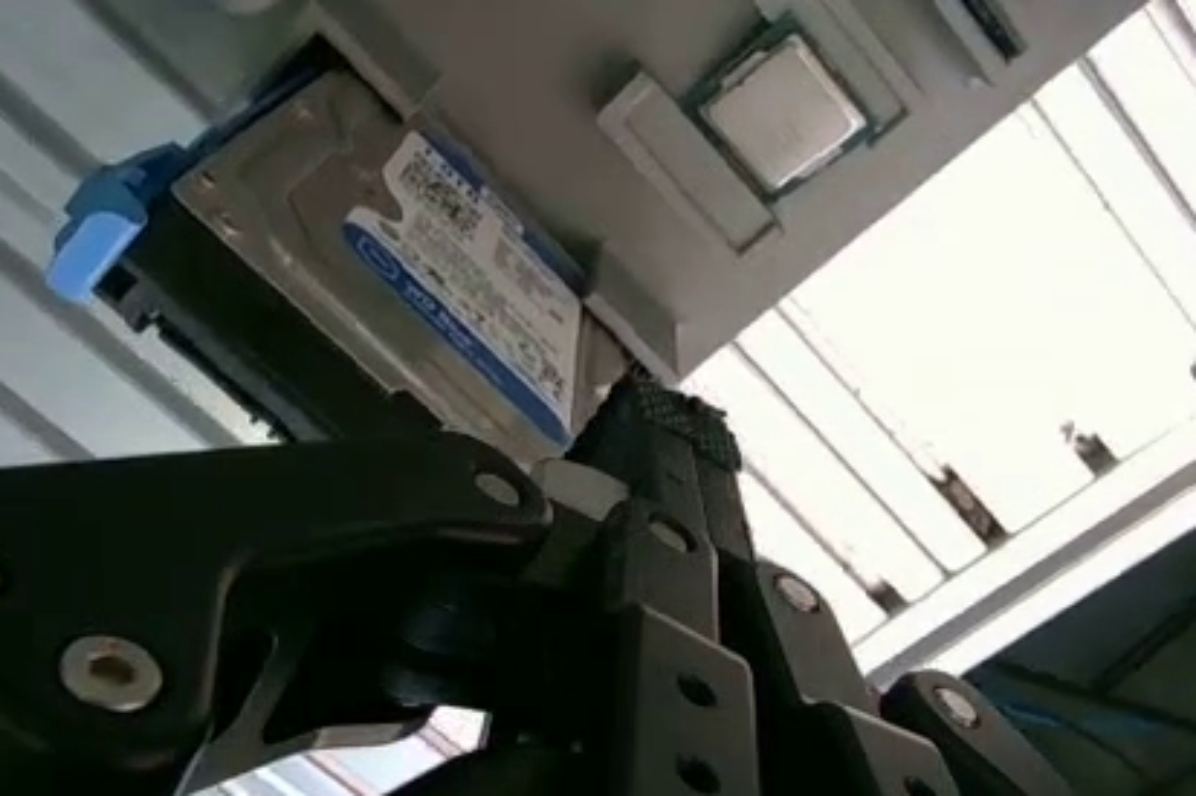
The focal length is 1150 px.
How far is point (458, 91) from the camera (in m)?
0.300
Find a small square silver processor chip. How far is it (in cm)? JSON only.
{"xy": [783, 114], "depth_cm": 29.2}
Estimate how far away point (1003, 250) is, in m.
0.326
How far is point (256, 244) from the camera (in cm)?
17.7
